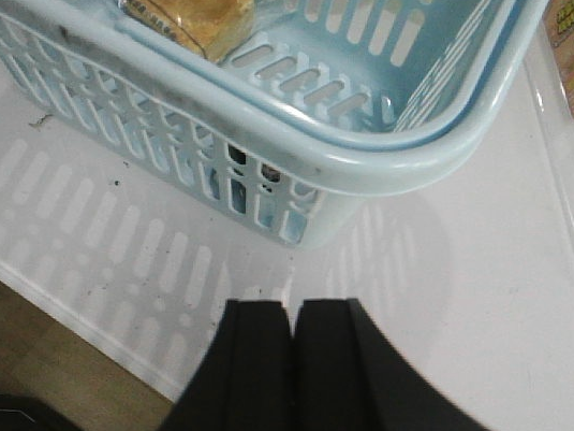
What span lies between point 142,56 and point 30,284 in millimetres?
212

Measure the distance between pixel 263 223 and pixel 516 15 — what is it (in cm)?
18.6

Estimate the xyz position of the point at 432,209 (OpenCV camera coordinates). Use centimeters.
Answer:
(10.8, -0.5, 39.3)

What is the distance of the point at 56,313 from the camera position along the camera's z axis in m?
0.335

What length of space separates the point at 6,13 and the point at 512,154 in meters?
0.360

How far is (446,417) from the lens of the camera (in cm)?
7.3

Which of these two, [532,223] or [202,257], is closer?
[202,257]

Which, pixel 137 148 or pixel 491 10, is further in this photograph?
pixel 137 148

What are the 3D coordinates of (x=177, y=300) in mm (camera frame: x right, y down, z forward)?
(-71, 55, 346)

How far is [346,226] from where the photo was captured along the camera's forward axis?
0.380 meters

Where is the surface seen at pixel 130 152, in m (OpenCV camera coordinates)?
(-0.106, -0.043, 0.356)

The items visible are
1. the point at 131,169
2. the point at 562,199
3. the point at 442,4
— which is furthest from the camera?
the point at 562,199

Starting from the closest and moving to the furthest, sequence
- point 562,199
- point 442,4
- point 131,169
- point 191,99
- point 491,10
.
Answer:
point 191,99 < point 491,10 < point 442,4 < point 131,169 < point 562,199

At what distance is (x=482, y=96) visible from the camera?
204 millimetres

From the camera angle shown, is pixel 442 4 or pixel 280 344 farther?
pixel 442 4

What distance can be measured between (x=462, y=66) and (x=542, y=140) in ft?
0.774

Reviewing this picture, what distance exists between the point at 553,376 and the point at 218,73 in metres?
0.303

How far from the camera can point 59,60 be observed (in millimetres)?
279

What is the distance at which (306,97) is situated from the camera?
0.411 m

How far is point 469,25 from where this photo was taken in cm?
29.3

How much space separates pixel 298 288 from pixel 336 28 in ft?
0.663

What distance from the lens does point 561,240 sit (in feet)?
1.299

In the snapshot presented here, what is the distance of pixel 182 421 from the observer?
0.252 feet
